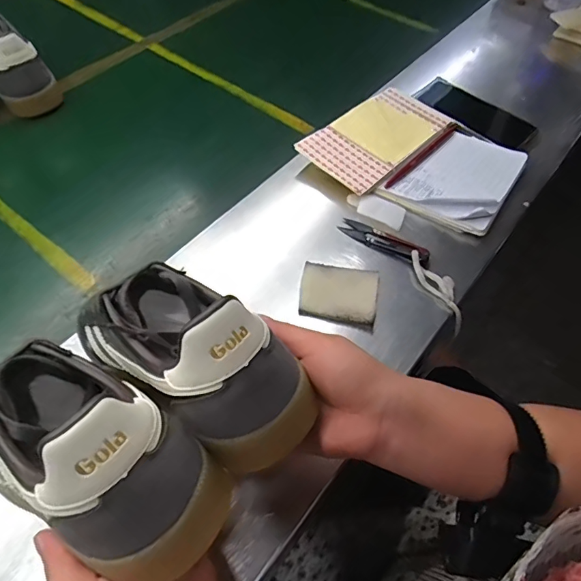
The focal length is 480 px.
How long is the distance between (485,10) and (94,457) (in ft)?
2.939

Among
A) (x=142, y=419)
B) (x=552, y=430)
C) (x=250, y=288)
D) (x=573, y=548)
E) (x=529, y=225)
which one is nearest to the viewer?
(x=142, y=419)

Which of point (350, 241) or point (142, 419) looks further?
point (350, 241)

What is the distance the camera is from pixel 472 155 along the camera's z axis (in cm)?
58.7

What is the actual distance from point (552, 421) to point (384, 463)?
12.7cm

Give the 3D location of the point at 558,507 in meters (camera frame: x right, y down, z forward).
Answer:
(0.168, 0.136, 0.281)

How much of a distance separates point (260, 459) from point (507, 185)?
0.457 m

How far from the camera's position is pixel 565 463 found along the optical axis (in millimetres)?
291

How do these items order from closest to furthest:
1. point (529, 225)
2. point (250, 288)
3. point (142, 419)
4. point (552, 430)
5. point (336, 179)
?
point (142, 419)
point (552, 430)
point (250, 288)
point (336, 179)
point (529, 225)

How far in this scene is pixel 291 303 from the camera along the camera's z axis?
18.34 inches

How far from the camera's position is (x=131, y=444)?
0.708 ft

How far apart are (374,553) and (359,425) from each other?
29.6cm

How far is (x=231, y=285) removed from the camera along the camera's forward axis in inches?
19.02

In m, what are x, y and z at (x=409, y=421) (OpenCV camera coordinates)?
(0.071, 0.078, 0.278)

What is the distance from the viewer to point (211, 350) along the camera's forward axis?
23.9 centimetres

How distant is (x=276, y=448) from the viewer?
27.2 centimetres

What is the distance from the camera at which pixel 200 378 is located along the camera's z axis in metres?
0.246

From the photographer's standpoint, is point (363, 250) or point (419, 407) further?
point (363, 250)

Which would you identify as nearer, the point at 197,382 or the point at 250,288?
the point at 197,382

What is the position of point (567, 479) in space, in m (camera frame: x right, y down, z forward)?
(0.176, 0.120, 0.285)

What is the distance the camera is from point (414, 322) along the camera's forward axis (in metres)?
0.455

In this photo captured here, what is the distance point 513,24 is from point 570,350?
2.822 ft

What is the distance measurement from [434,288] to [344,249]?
0.336 feet
